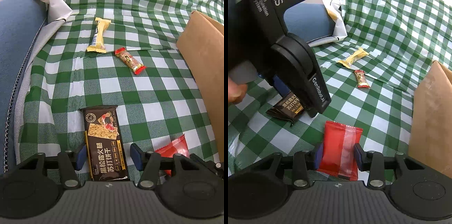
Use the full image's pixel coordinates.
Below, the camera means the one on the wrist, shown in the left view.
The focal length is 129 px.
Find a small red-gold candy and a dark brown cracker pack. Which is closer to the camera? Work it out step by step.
Small red-gold candy: pixel (129, 60), depth ≈ 22.2 cm
Dark brown cracker pack: pixel (106, 146), depth ≈ 15.1 cm
Compare the depths: 15.1 < 22.2
Closer: dark brown cracker pack
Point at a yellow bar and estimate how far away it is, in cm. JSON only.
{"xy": [98, 35], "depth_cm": 22.5}
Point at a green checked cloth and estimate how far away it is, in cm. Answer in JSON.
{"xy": [147, 103], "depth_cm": 20.0}
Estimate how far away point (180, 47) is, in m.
0.263
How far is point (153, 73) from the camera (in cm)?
23.2
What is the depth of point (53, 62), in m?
0.223
